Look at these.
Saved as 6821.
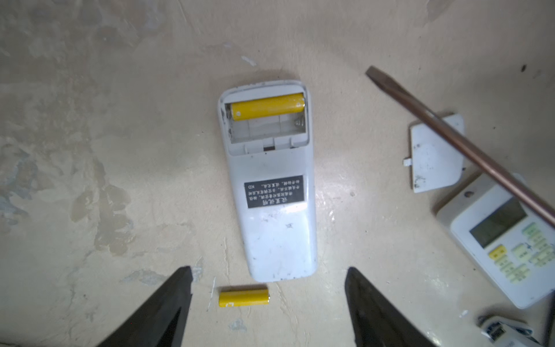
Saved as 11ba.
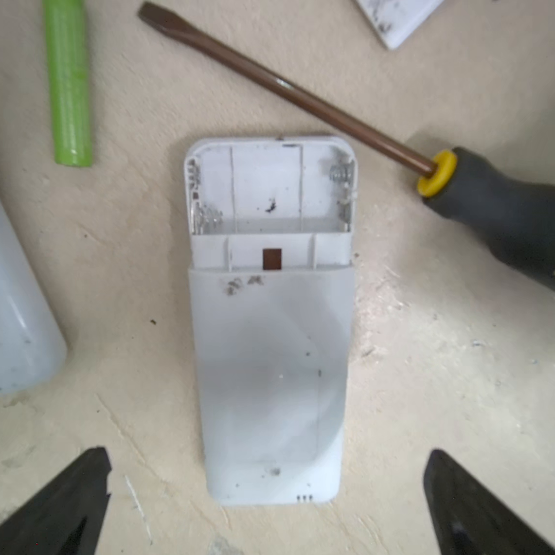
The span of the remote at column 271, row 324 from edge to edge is 2.1 in.
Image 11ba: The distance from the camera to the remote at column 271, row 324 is 4.3 in.
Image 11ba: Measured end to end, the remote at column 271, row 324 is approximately 5.0 in.
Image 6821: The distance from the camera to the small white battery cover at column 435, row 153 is 5.3 in.
